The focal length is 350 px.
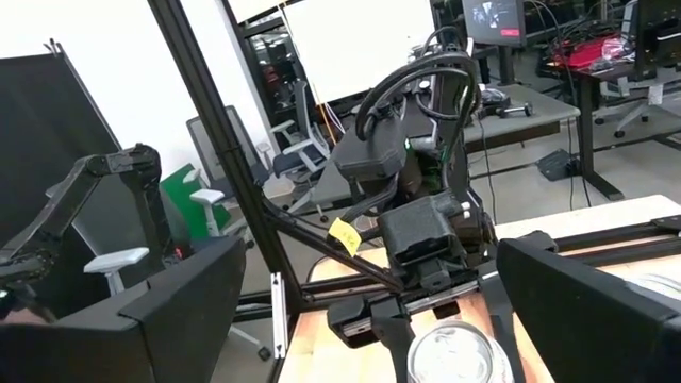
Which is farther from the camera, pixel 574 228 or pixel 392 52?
pixel 392 52

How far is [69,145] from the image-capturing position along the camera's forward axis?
1.90m

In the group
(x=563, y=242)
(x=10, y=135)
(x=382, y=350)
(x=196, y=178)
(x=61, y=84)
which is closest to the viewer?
(x=382, y=350)

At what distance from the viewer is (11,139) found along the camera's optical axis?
5.343ft

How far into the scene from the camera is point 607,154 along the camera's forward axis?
2.52 m

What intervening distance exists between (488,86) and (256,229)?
112.6cm

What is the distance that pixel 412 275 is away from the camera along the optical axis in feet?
0.88

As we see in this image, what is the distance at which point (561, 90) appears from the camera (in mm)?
3100

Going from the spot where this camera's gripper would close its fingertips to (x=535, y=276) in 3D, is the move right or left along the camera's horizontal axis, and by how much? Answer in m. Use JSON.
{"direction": "right", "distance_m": 0.038}

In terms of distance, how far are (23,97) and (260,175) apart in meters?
1.66

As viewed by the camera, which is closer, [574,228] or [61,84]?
[574,228]

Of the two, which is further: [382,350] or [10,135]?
[10,135]

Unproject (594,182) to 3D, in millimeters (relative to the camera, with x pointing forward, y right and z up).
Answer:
(2243, 1620, 59)

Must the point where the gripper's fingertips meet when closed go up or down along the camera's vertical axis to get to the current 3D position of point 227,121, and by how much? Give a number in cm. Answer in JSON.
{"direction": "up", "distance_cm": 13.4}

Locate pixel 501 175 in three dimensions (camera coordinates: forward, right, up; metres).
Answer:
(2.738, 1.229, 0.131)

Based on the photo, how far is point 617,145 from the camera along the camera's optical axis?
2.58 metres

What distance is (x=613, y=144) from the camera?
259.3cm

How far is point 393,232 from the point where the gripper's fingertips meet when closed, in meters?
0.15

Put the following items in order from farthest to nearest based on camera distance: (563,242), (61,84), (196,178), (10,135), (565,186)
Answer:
1. (196,178)
2. (565,186)
3. (61,84)
4. (10,135)
5. (563,242)

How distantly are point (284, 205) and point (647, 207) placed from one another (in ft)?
9.68

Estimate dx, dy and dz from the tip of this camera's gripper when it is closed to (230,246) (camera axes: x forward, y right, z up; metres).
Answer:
(-0.014, -0.043, 0.003)

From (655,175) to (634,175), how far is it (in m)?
0.10

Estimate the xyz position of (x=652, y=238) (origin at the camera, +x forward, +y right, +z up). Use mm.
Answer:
(596, 533, -83)

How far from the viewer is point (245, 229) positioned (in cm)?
306.8

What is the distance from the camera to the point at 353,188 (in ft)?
1.00

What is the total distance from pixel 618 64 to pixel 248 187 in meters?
2.20

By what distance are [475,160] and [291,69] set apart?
6.448 ft
